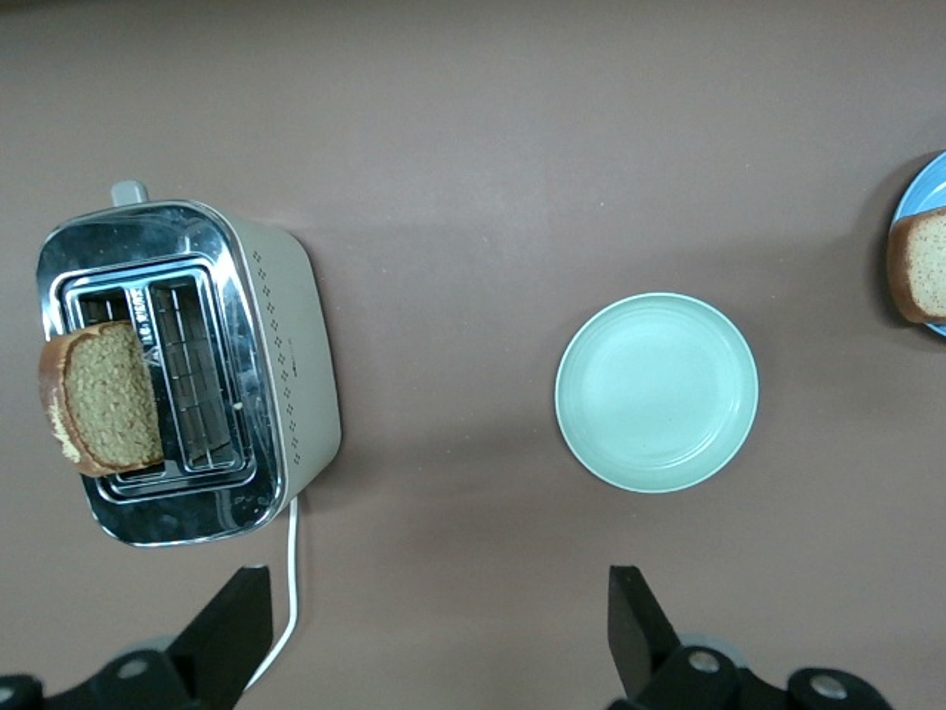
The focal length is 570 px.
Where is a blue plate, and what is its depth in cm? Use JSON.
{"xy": [658, 377], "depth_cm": 57.5}
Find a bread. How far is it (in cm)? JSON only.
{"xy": [96, 392], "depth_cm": 38.7}
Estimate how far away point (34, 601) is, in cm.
62.4
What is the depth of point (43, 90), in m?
0.567
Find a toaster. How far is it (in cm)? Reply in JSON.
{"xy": [215, 289], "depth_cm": 40.2}
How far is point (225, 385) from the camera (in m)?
0.409
